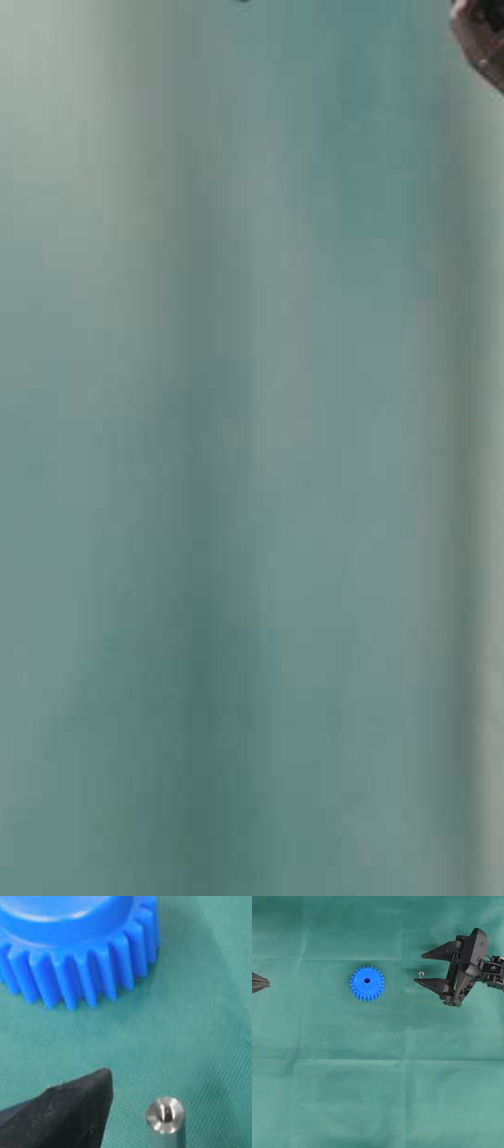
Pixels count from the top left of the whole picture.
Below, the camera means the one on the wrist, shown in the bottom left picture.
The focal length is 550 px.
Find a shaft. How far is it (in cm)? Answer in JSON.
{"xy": [167, 1140], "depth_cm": 16.7}
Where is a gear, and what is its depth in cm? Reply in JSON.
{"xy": [66, 929], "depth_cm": 21.7}
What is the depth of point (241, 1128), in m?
0.215
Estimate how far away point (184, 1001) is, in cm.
24.8
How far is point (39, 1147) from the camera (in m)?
0.101
